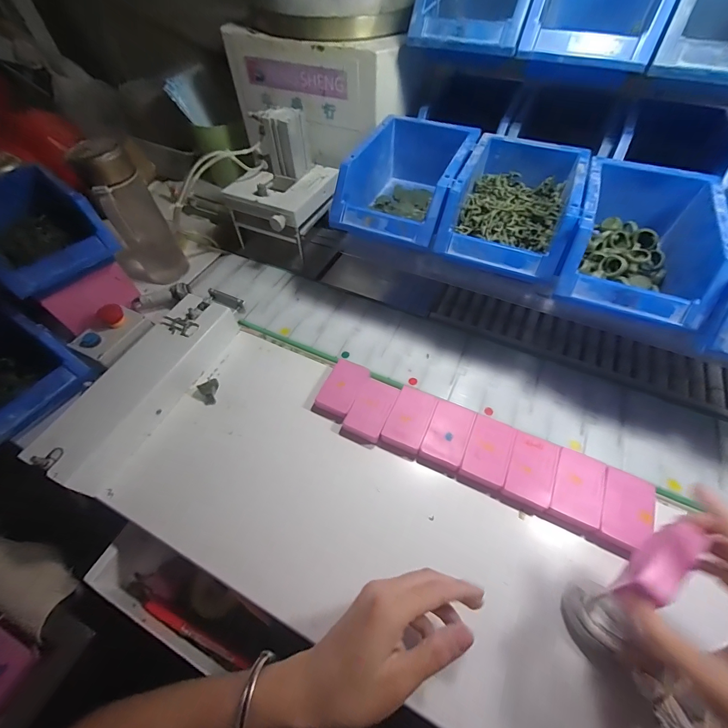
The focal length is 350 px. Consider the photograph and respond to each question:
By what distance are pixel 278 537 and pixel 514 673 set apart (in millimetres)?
279

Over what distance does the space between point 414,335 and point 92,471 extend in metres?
0.396

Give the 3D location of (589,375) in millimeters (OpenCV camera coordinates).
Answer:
(280, 14, 430)

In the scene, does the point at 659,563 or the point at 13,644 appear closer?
the point at 659,563

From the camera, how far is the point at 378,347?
0.462 meters

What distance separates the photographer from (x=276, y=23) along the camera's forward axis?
0.479 metres

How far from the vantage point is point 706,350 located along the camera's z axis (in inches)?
11.69

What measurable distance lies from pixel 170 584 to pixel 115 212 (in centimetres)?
46.6

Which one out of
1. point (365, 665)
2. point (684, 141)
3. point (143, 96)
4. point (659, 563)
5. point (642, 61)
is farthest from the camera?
point (143, 96)

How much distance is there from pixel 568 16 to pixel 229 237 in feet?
1.821

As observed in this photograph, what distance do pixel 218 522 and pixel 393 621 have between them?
287 mm

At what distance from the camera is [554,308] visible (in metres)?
0.369

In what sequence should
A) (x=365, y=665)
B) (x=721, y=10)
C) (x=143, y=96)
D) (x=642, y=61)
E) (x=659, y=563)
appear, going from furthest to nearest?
(x=143, y=96)
(x=721, y=10)
(x=642, y=61)
(x=659, y=563)
(x=365, y=665)

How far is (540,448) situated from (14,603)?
1.906 ft

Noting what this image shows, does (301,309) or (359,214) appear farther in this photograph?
(301,309)

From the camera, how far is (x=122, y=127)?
717mm

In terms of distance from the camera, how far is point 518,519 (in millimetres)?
346

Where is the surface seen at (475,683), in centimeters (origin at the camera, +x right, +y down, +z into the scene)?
(9.1, 26.1, 28.3)

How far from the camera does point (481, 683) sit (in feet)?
0.927

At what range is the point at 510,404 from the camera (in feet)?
1.350

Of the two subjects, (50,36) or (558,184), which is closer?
(558,184)

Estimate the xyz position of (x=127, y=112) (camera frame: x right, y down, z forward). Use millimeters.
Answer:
(-489, -519, 717)

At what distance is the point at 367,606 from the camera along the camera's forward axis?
23.3 centimetres
